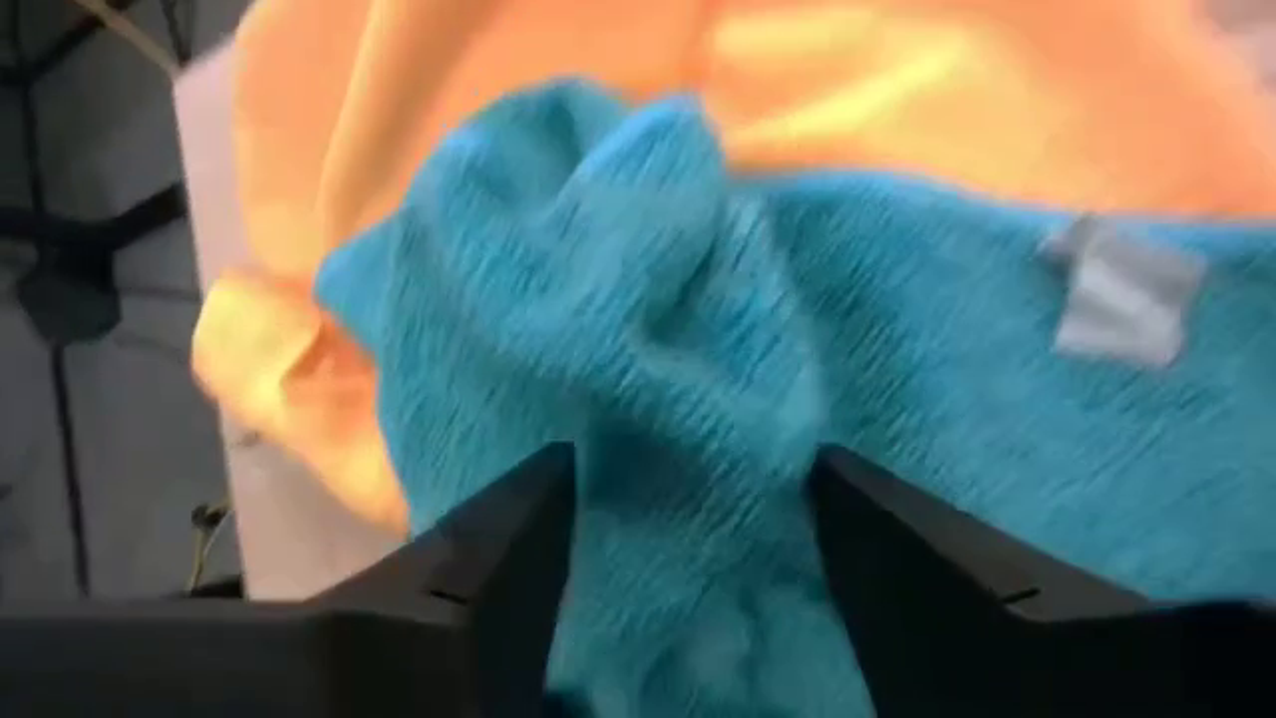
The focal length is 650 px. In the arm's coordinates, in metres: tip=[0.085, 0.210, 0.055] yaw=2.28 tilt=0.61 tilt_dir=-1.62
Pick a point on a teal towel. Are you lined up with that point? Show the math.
Teal towel: pixel (696, 379)
Spot straight below the gripper: (702, 477)
Gap right in the picture ≈ -0.001 m
Gap up in the picture ≈ 0.016 m
Picture right, in the arm's axes = (cos(yaw), sin(yaw)) = (cos(2.28), sin(2.28)) = (-0.651, 0.759)
Picture up, in the arm's axes = (-sin(yaw), cos(yaw)) = (-0.759, -0.651)
Move = gap right * picture right + gap up * picture up = -0.001 * (-0.651, 0.759) + 0.016 * (-0.759, -0.651) = (-0.011, -0.011) m
New position = tip + move = (0.085, 0.210) + (-0.011, -0.011) = (0.074, 0.199) m
Distance to move = sqrt((-0.011)^2 + (-0.011)^2) = 0.016 m
Lined up (within 0.02 m)? 0.016 < 0.02, so yes
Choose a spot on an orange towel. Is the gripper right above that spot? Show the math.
Orange towel: pixel (838, 90)
Spot straight below the gripper: (702, 477)
Gap right in the picture ≈ 0.014 m
Gap up in the picture ≈ 0.090 m
Picture right, in the arm's axes = (cos(yaw), sin(yaw)) = (cos(2.28), sin(2.28)) = (-0.651, 0.759)
Picture up, in the arm's axes = (-sin(yaw), cos(yaw)) = (-0.759, -0.651)
Move = gap right * picture right + gap up * picture up = 0.014 * (-0.651, 0.759) + 0.090 * (-0.759, -0.651) = (-0.077, -0.048) m
New position = tip + move = (0.085, 0.210) + (-0.077, -0.048) = (0.008, 0.162) m
Distance to move = sqrt((-0.077)^2 + (-0.048)^2) = 0.091 m
Lined up (within 0.02 m)? 0.091 >= 0.02, so no
